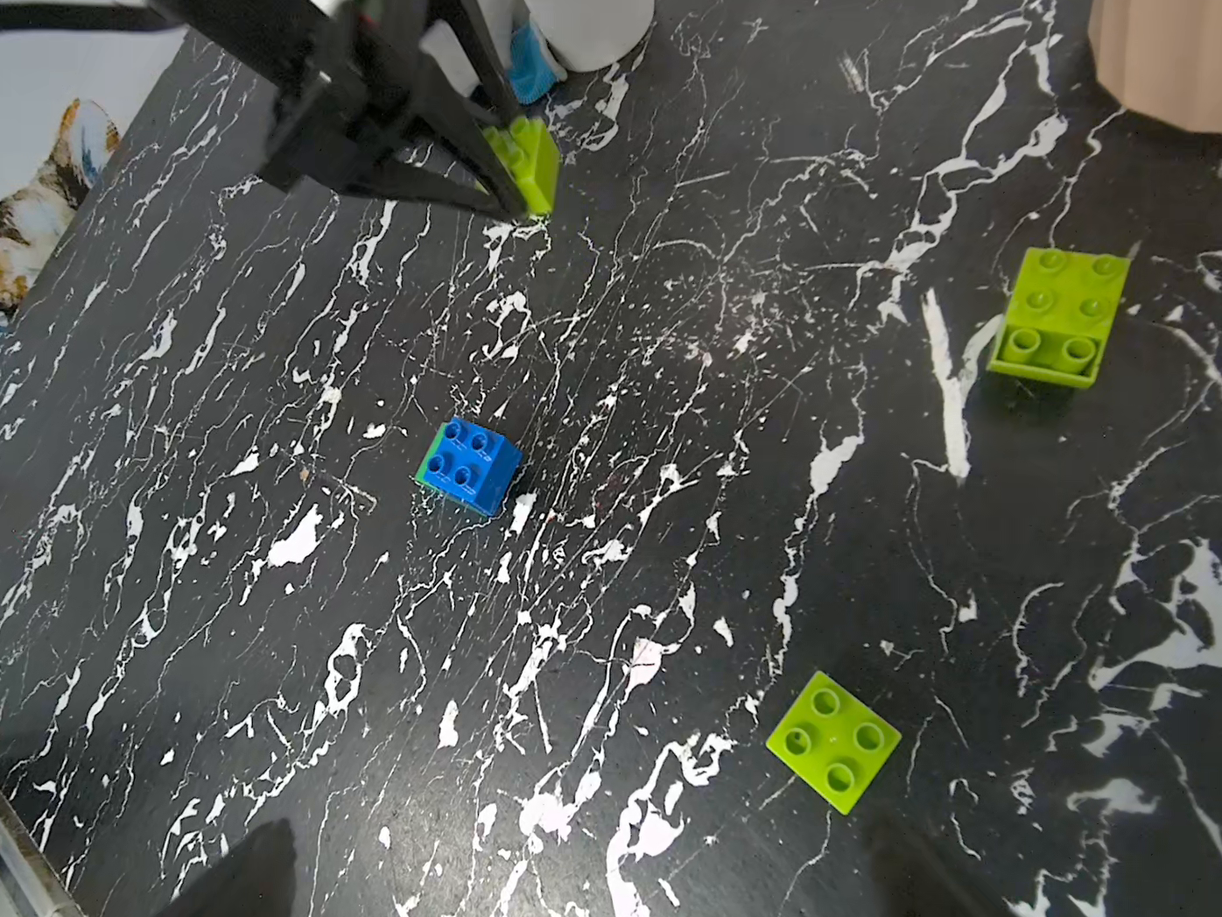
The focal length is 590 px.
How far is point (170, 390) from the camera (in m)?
0.435
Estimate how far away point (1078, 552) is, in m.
0.208
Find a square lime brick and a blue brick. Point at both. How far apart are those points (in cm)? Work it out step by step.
Square lime brick: pixel (833, 742), depth ≈ 20.0 cm
Blue brick: pixel (472, 461), depth ≈ 28.4 cm
Difference in the image plane ≈ 16.9 cm
Depth difference = 28.4 − 20.0 = 8.4 cm
Total distance = √(difference in the image plane² + depth difference²) = √(16.9² + 8.4²) = 18.9 cm
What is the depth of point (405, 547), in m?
0.315
